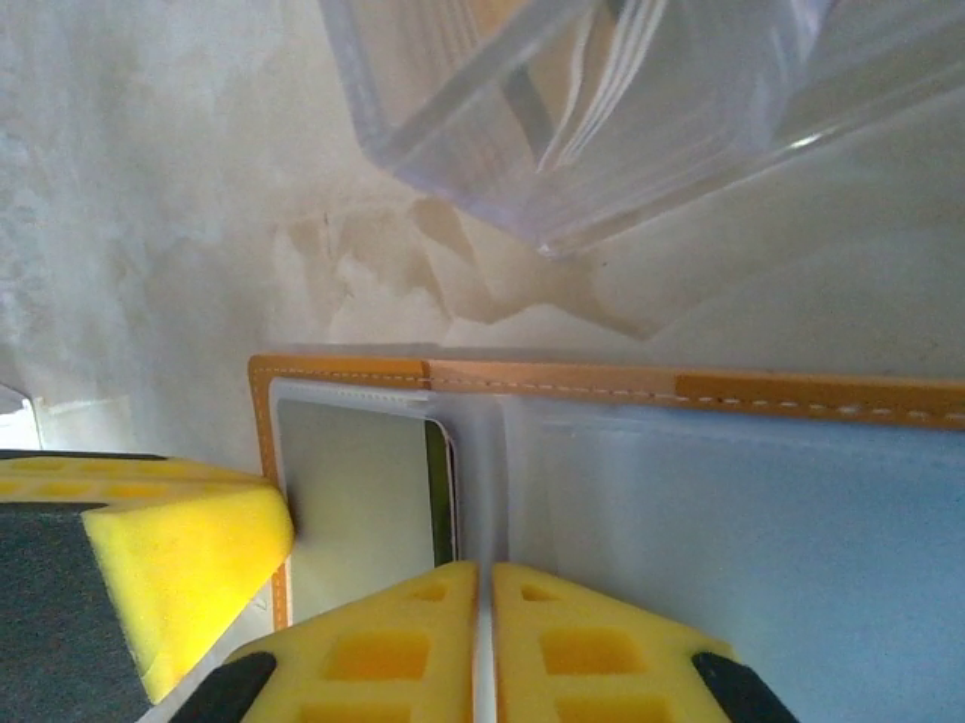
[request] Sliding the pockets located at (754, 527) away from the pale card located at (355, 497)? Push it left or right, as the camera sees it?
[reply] Right
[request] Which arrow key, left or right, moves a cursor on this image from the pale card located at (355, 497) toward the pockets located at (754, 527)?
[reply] Right
